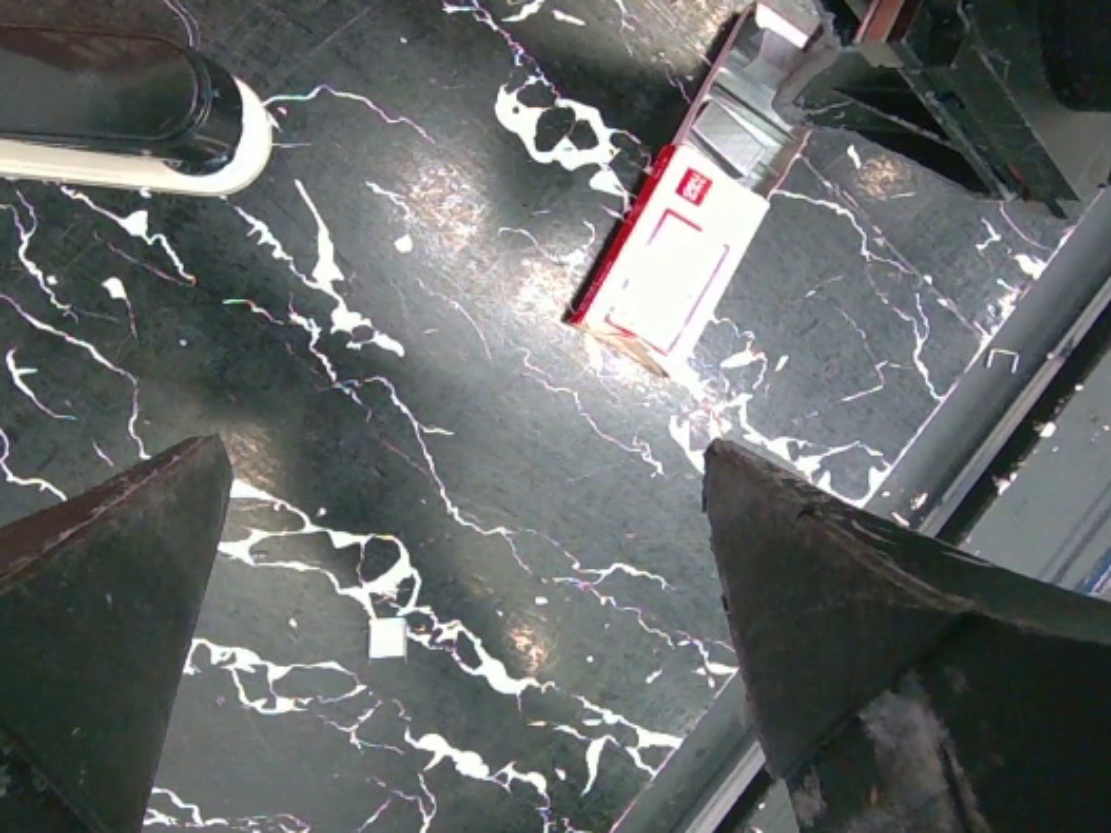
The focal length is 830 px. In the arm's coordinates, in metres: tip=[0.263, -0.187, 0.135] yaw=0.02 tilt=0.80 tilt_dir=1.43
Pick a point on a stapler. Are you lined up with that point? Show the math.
Stapler: pixel (28, 102)
Going straight down, the gripper lands at: (398, 382)
Error right in the picture ≈ -0.094 m
Error up in the picture ≈ 0.074 m
Picture right, in the arm's axes = (cos(yaw), sin(yaw)) = (cos(0.02), sin(0.02)) = (1.000, 0.020)
Picture up, in the arm's axes = (-sin(yaw), cos(yaw)) = (-0.020, 1.000)
Move = error right * picture right + error up * picture up = -0.094 * (1.000, 0.020) + 0.074 * (-0.020, 1.000) = (-0.095, 0.072) m
Target = tip + move = (0.263, -0.187) + (-0.095, 0.072) = (0.168, -0.115) m
Length of the move = sqrt((-0.095)^2 + 0.072^2) = 0.119 m
Lined up (within 0.02 m)? 0.119 >= 0.02, so no
